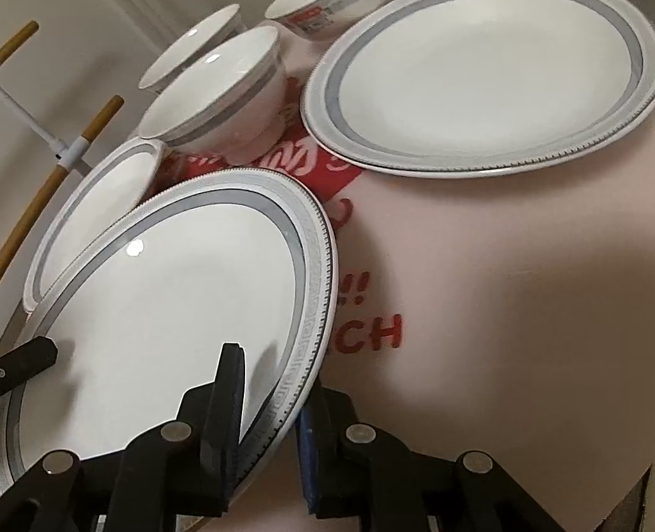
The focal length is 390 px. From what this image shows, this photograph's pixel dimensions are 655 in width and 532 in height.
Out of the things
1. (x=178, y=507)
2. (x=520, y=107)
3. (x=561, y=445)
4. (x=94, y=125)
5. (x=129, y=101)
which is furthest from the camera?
(x=129, y=101)

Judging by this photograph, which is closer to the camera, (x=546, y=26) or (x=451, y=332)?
(x=451, y=332)

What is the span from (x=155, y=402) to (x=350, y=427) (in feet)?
0.340

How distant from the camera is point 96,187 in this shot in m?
0.338

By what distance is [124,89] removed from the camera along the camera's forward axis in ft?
4.765

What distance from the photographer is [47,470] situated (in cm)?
5.3

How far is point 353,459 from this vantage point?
2.91 inches

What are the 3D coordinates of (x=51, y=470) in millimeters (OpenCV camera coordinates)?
(-52, 41, 54)

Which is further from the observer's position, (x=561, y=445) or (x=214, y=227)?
(x=214, y=227)

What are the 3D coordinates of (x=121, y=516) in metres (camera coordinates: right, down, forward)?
(-0.032, 0.042, 0.047)

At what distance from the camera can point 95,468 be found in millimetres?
63

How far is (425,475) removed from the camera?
7.2cm

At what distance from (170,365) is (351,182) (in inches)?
4.67

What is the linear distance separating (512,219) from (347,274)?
0.068m

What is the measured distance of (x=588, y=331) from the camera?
100mm

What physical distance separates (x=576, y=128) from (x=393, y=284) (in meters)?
0.101

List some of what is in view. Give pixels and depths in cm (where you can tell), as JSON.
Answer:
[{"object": "matching large plate", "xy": [484, 66], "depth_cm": 17.5}, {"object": "small plate", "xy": [95, 217], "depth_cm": 31.5}, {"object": "grey band", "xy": [299, 264]}, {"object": "round pink table", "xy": [522, 317], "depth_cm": 11.2}]

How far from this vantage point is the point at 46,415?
0.505 feet
